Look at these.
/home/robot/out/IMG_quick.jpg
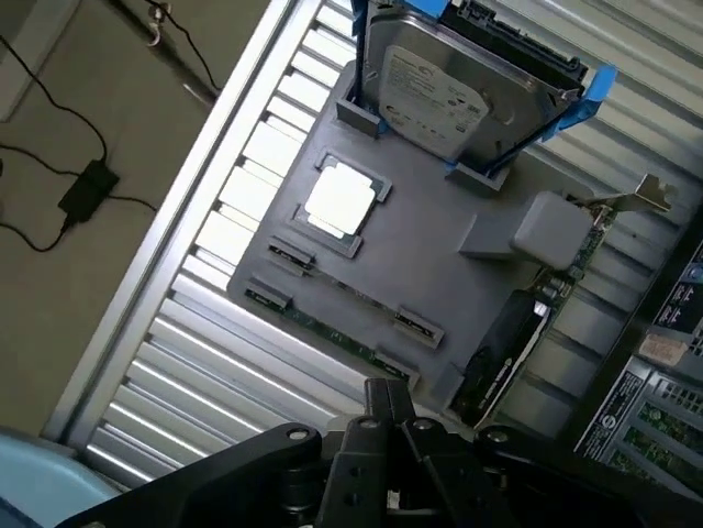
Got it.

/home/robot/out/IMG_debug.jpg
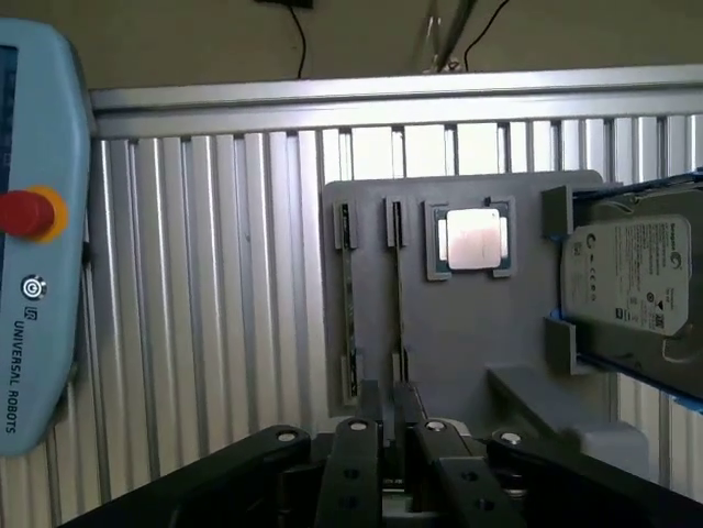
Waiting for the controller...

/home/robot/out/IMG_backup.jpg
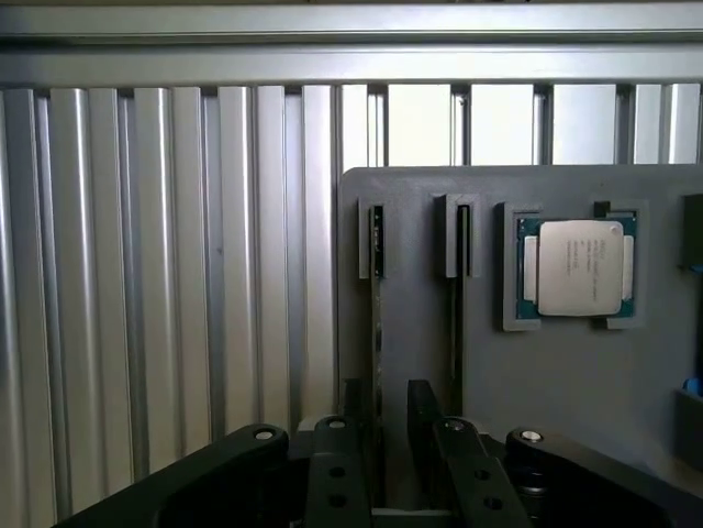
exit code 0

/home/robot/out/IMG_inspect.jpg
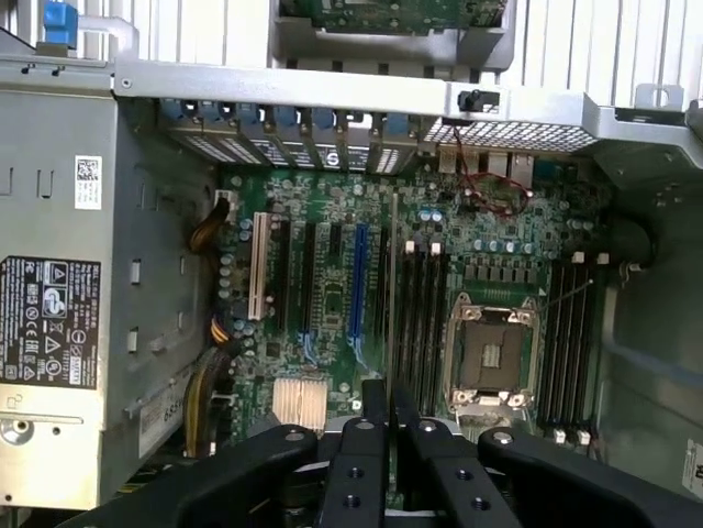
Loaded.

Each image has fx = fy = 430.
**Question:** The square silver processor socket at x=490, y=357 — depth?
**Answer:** 14.2 inches.

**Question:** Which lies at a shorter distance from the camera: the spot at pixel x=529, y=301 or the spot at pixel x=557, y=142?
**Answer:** The spot at pixel x=557, y=142.

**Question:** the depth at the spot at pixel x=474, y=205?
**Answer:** 13.9 inches.

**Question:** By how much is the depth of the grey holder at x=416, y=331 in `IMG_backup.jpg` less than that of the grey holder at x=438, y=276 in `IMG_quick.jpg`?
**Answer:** 5.0 inches.

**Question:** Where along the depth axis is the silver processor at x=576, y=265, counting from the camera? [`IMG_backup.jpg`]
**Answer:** 7.4 inches.

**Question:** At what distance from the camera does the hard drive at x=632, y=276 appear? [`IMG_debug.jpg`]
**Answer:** 9.3 inches.

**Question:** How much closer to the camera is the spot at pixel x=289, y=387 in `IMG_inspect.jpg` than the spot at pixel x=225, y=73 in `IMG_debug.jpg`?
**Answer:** 31.7 inches.

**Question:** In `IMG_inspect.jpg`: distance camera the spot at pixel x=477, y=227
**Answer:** 14.0 inches.

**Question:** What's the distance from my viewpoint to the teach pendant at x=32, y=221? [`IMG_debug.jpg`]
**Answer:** 10.5 inches.

